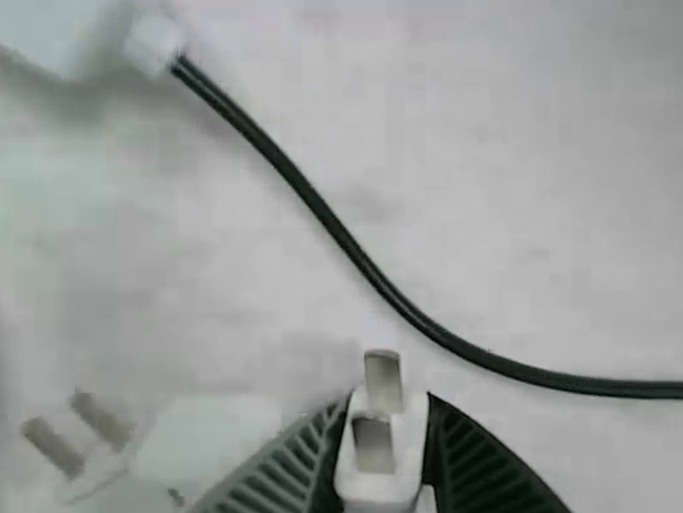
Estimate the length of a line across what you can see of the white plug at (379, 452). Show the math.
Physical span ≈ 1.6 cm
Endpoints: (339, 449), (424, 456)
Span in the image = √((424 − 339)² + (456 − 449)²) = 85 px
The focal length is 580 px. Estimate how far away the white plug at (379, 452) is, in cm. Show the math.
Distance from the camera = focal length × physical span ÷ span in the image = 580 × 1.6 ÷ 85 = 10.9 cm
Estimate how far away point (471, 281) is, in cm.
12.3
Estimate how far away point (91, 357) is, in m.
0.136
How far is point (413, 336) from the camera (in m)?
0.129
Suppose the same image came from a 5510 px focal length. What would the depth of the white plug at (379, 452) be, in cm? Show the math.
Distance from the camera = focal length × physical span ÷ span in the image = 5510 × 1.6 ÷ 85 = 103.7 cm
